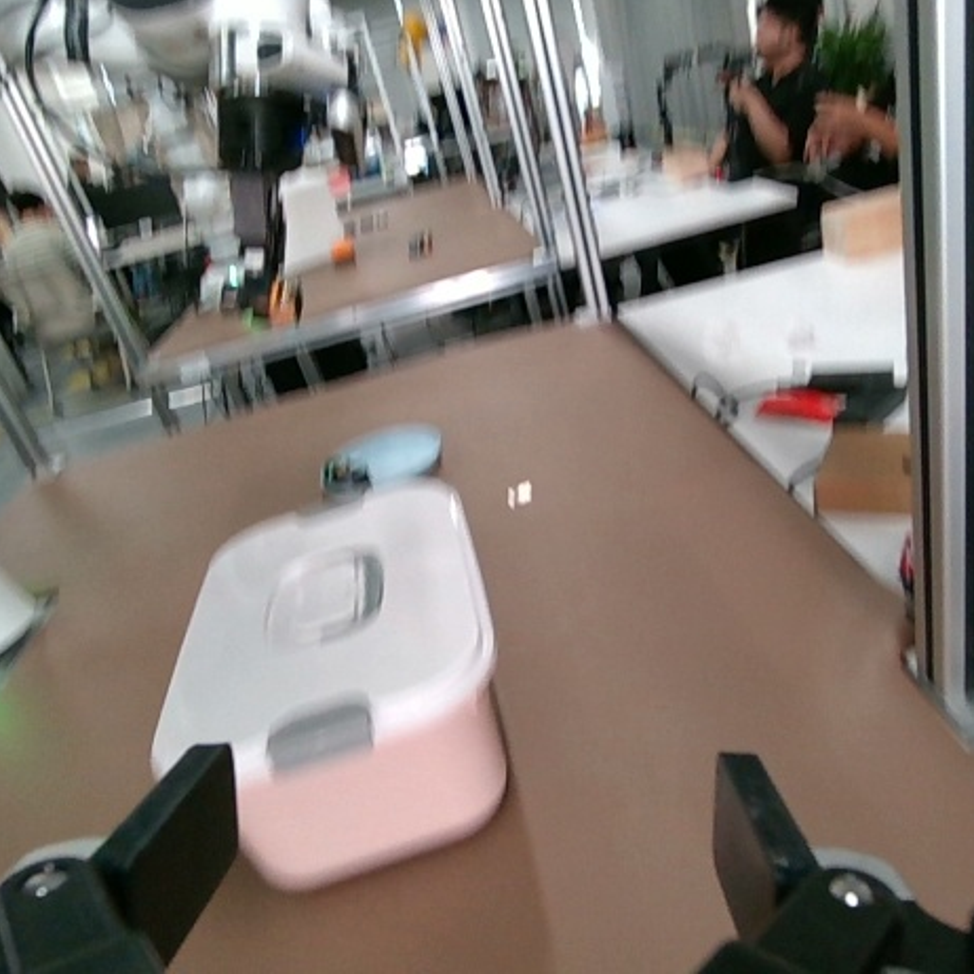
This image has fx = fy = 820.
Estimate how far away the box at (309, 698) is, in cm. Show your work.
Real size ~ 22.8 cm
Edge pixels: (153, 740), (494, 649)
Size in pixels = sqrt((494 - 153)**2 + (740 - 649)**2) = 353 px
Distance from the camera = focal length * real size / size in pixels = 820 * 22.8 / 353 = 53.0 cm
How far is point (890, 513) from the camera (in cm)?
81.9
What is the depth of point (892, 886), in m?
0.106
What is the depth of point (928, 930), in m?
0.103
